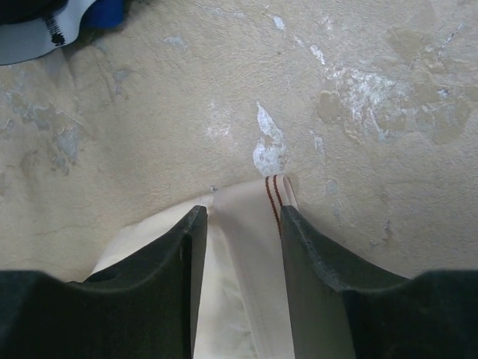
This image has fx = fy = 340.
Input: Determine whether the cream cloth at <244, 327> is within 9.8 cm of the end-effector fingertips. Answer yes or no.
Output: yes
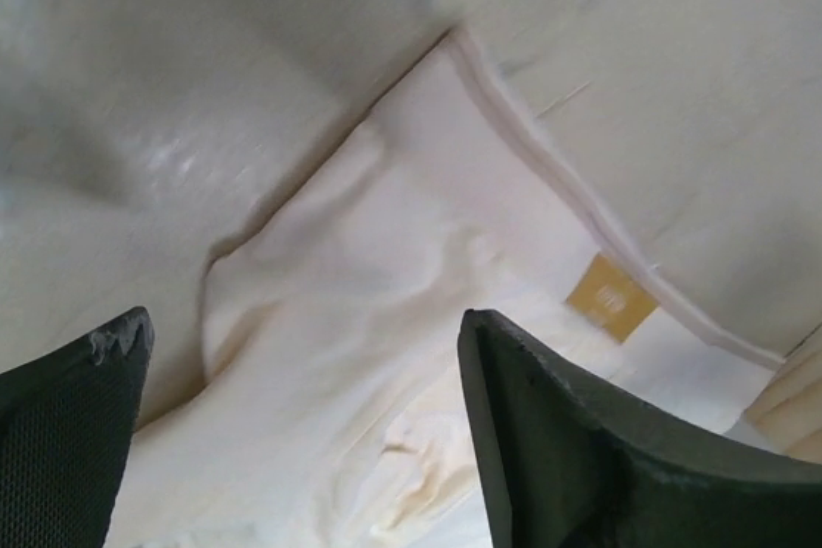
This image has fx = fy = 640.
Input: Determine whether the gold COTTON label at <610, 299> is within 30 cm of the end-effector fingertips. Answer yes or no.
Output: yes
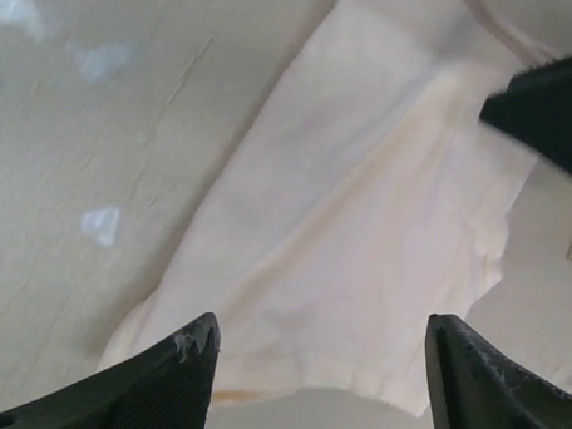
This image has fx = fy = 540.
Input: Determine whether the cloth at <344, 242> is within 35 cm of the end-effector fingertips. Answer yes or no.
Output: yes
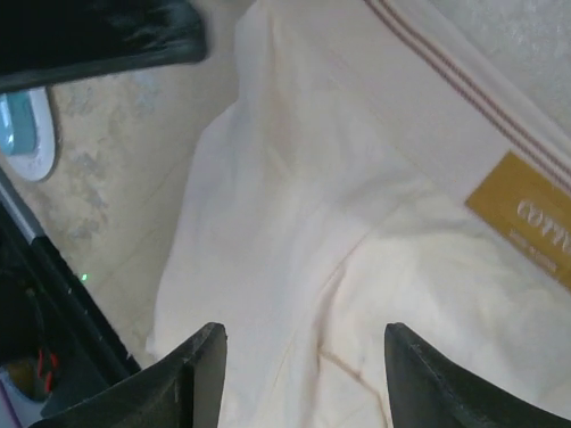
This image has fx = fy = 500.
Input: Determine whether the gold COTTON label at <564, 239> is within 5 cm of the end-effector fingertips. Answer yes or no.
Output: no
